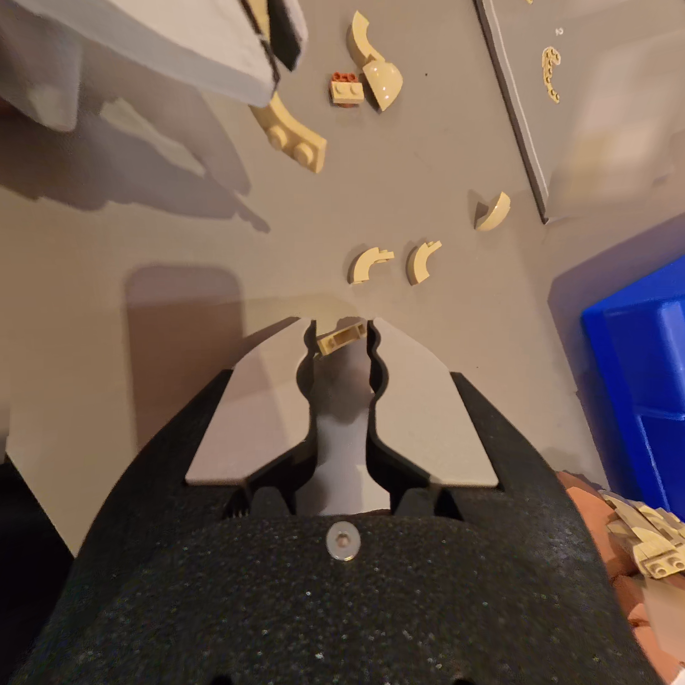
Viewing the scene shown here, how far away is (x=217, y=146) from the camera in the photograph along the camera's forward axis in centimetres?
13.7

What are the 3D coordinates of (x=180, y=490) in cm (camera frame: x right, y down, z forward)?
(-3.4, 3.1, 6.0)

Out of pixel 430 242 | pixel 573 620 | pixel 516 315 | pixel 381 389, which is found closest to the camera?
pixel 573 620

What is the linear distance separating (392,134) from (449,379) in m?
0.144

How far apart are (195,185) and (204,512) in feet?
0.454

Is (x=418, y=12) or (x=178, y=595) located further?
(x=418, y=12)

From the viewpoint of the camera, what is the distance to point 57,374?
12.1 centimetres

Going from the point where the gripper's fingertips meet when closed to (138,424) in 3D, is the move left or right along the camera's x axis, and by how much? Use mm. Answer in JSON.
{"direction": "left", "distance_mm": 91}

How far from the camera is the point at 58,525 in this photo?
0.395 ft

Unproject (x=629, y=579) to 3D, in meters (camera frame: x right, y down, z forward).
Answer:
(0.146, 0.121, 0.146)

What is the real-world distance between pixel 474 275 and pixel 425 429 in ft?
0.425

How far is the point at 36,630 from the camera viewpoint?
0.384 feet

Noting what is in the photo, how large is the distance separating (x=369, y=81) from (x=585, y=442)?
25.6 cm

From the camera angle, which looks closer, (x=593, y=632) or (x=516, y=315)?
(x=593, y=632)

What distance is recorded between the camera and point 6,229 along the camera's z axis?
0.116 meters

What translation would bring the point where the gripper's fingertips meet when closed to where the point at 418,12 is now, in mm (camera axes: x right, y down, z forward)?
(43, -176, 18)

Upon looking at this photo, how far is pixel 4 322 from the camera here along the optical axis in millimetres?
116

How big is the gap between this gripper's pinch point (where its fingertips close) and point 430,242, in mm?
68

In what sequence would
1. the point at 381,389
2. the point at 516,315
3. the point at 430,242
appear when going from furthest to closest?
the point at 516,315 → the point at 430,242 → the point at 381,389

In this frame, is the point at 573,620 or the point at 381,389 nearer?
the point at 573,620

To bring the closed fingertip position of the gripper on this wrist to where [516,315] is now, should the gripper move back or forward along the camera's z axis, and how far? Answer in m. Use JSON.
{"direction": "forward", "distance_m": 0.036}

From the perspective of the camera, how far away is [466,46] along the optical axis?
0.170 m

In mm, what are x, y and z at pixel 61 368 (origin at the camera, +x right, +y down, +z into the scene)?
(-118, 11, 121)

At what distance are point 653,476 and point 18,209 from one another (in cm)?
35.2

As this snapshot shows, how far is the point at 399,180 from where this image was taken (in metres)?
0.160

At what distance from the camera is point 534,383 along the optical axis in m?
0.184

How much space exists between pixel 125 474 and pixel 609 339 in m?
0.243
